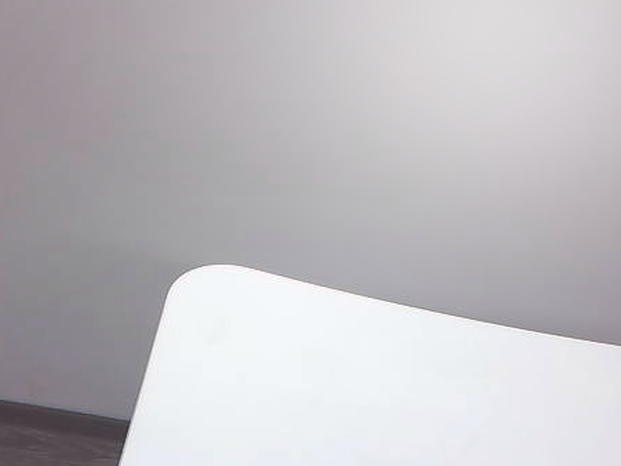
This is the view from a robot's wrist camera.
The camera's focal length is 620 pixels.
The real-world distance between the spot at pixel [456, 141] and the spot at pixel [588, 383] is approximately 0.402 meters.
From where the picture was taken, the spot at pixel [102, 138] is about 0.810 meters away.
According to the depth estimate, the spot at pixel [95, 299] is 0.960 meters from the camera.
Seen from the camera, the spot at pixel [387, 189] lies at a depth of 0.834 meters.
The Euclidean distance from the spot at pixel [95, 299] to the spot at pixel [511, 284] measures 0.628 meters.
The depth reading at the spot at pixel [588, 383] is 0.463 meters.
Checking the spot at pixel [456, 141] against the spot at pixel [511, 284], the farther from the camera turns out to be the spot at pixel [511, 284].
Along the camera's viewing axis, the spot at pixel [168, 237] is 0.889 meters out.
